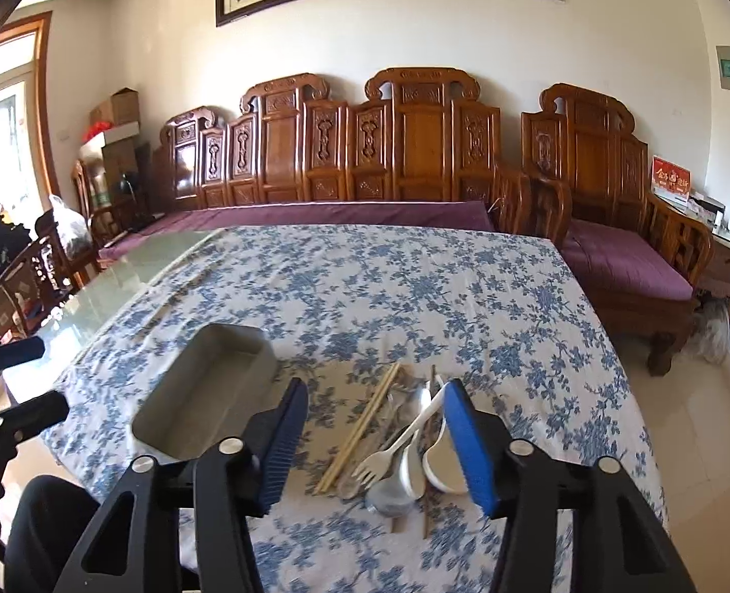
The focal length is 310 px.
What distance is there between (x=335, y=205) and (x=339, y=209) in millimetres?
61

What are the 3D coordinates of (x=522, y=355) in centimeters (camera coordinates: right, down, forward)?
(21.9, 8.1, 39.2)

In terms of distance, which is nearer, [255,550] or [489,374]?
[255,550]

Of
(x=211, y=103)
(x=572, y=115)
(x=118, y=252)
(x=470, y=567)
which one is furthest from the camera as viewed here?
(x=211, y=103)

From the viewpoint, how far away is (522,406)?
0.322 meters

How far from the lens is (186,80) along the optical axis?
54.05 inches

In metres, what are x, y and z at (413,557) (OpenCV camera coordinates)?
(0.040, 0.224, 0.198)

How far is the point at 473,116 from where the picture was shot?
116.4 cm

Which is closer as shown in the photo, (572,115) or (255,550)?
(255,550)

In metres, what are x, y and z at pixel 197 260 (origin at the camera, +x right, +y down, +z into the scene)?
(-0.440, -0.097, 0.734)

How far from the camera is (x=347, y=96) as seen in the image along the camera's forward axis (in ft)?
4.257

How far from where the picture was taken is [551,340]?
0.410 metres

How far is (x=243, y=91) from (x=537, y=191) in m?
1.559

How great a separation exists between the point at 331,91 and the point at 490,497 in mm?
1645

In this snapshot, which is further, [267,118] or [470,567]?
[267,118]

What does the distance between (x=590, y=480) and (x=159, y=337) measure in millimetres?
605

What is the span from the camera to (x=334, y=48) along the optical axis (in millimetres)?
1177

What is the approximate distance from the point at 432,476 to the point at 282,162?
1563 mm

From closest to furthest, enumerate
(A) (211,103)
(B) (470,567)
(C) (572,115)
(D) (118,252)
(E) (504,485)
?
(E) (504,485) → (B) (470,567) → (C) (572,115) → (D) (118,252) → (A) (211,103)

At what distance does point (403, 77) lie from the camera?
1163mm

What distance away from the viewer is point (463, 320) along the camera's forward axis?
0.468 m

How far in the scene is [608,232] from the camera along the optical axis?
1.009m

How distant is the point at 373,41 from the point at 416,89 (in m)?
0.342
